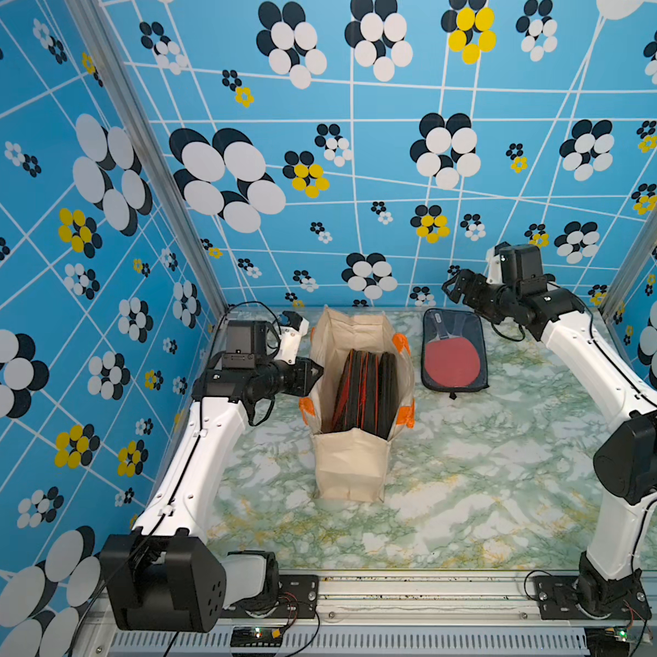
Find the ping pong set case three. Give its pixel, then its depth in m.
(368, 362), 0.901 m
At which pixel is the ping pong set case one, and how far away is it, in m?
(453, 360), 1.080 m
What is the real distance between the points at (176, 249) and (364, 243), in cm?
48.3
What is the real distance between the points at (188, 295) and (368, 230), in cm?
51.9
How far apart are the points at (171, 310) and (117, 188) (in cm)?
30.9
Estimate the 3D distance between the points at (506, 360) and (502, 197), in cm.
42.5
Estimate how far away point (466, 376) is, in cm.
104.8
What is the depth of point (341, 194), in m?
0.984
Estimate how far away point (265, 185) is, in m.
0.966
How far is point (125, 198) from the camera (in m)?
0.828
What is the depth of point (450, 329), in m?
1.160
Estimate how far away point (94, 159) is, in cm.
74.2
